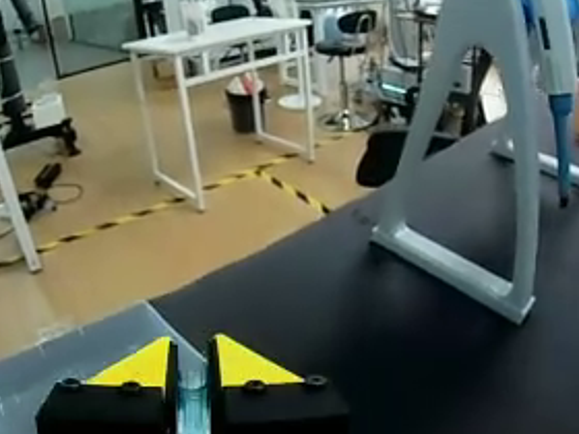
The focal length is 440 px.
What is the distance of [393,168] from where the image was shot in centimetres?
129.2

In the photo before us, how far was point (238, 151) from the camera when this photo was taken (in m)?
2.539

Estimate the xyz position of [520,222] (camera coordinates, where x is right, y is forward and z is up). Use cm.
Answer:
(16.9, 28.7, -0.7)

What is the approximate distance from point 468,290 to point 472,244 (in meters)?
0.074

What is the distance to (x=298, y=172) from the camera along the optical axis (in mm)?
2288

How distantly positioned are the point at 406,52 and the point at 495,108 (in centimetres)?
81.8

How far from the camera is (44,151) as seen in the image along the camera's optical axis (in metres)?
2.730

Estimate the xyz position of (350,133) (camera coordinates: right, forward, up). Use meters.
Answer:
(0.399, 2.752, 0.521)

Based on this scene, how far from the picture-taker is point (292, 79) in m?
3.636

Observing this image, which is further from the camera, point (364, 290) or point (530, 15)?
point (364, 290)

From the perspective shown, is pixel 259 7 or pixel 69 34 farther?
pixel 69 34

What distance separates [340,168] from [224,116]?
1178 millimetres

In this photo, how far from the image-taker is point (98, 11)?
4850 mm

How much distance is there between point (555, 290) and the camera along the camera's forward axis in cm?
33.7

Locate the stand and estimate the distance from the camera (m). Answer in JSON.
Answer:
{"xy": [480, 145], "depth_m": 0.592}

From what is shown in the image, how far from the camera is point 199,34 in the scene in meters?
1.689

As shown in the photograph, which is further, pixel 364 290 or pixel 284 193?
pixel 284 193

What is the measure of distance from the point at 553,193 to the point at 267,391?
0.511 meters

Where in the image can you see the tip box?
(50, 387)
